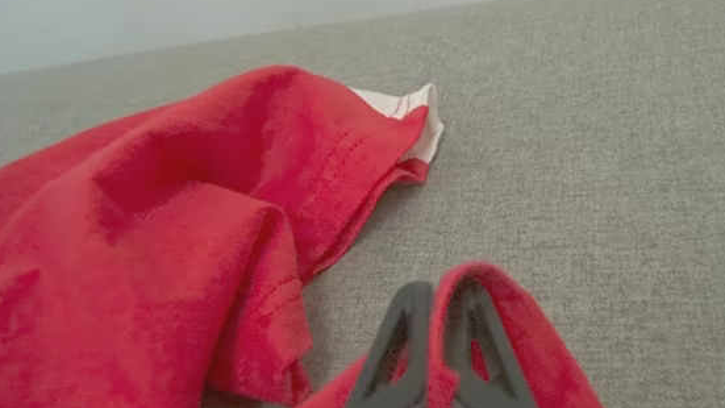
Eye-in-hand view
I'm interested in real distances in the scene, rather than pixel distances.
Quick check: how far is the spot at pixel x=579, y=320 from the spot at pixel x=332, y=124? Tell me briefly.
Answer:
Straight line: 4.0 inches.
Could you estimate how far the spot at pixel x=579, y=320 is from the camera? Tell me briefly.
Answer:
Approximately 6.1 inches.
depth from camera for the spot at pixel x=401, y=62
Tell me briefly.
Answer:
Close to 12.0 inches.
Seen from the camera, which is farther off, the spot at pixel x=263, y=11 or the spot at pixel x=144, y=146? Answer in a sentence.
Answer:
The spot at pixel x=263, y=11 sits farther back.
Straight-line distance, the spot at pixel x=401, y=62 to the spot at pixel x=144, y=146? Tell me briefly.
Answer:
About 5.6 inches apart.
